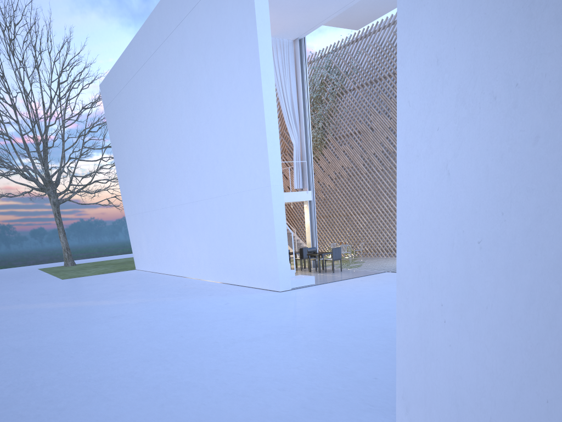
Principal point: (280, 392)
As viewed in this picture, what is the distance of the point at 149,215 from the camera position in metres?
10.4

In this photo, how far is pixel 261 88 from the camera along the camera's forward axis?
219 inches

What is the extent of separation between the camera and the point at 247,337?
4118mm

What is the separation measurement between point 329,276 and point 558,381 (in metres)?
6.42

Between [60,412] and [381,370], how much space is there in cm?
204

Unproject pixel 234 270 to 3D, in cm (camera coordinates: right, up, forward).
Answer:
(-78, 203, 749)

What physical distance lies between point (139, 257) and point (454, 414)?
1169 centimetres

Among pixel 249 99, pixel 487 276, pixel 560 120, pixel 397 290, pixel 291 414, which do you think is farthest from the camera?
pixel 249 99

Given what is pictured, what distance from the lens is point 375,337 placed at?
12.2 feet

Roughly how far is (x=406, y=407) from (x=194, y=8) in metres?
7.26

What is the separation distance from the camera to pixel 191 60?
6.84 metres

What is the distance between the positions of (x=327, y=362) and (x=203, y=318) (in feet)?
7.75

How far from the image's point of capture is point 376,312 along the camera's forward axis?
463 centimetres

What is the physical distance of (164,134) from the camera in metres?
8.45

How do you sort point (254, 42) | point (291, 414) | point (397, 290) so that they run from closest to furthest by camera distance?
point (397, 290), point (291, 414), point (254, 42)

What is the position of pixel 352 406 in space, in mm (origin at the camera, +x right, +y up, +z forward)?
(386, -77, 2455)

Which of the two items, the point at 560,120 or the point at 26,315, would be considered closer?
the point at 560,120

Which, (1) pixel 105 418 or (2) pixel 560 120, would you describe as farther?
(1) pixel 105 418

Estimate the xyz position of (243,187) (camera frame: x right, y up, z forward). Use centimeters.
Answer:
(-54, 297, 654)

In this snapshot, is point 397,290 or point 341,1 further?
point 341,1

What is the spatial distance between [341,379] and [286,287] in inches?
153

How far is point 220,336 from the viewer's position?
4.28 m

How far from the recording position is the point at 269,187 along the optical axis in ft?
19.6
